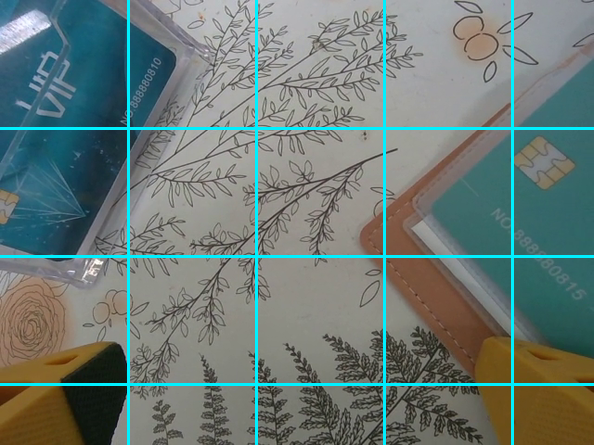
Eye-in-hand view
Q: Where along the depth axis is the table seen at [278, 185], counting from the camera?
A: About 12.5 cm.
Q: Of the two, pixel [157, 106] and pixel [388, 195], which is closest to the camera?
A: Pixel [388, 195].
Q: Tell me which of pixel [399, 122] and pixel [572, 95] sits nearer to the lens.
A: Pixel [572, 95].
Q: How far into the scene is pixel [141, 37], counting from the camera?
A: About 12.9 cm.
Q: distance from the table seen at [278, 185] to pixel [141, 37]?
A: About 7.3 cm.
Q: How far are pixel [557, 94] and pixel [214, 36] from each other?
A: About 12.0 cm.
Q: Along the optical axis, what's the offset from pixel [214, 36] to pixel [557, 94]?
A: About -5.7 cm.
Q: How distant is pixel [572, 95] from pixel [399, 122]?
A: About 4.4 cm.
